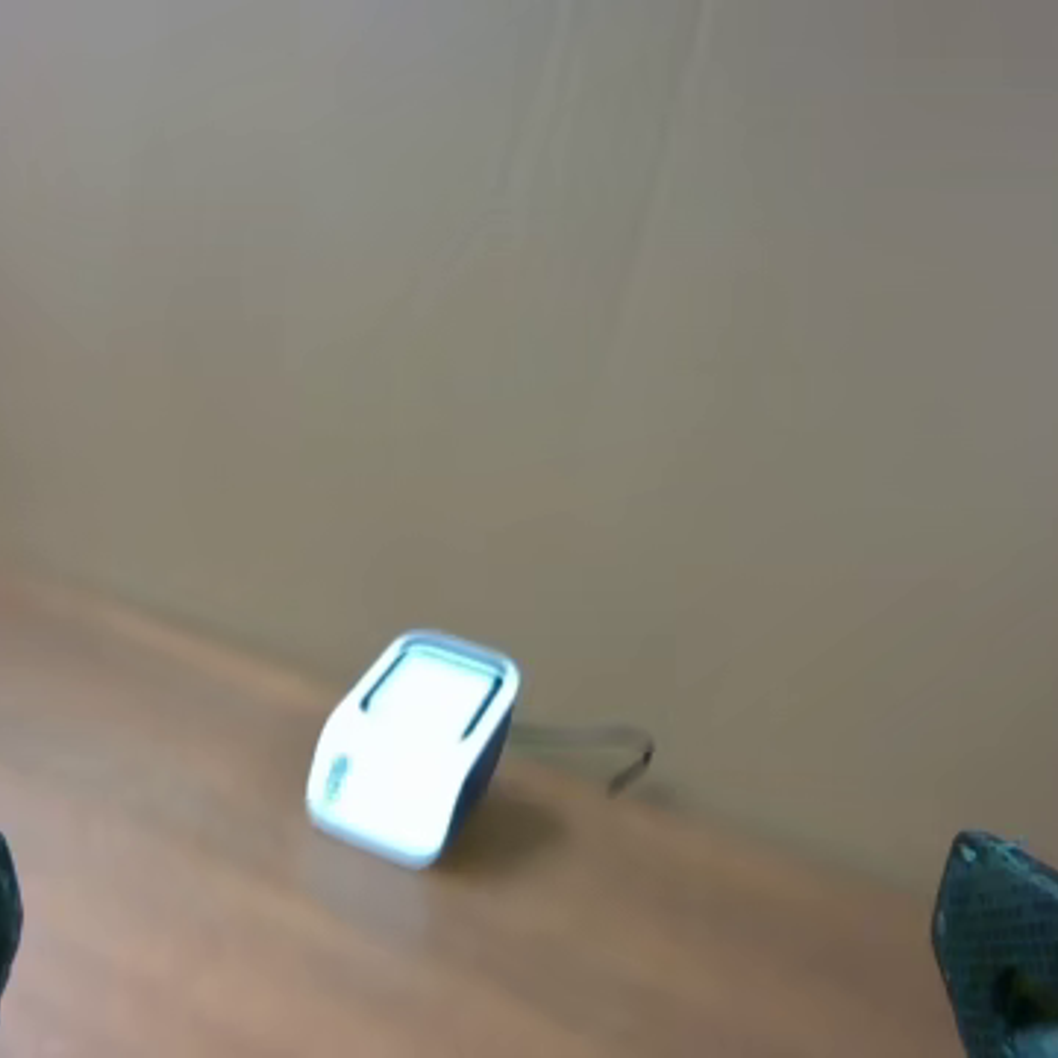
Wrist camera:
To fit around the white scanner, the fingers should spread ten centimetres.
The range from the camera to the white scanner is fifty-five centimetres.
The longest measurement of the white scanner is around fourteen centimetres.
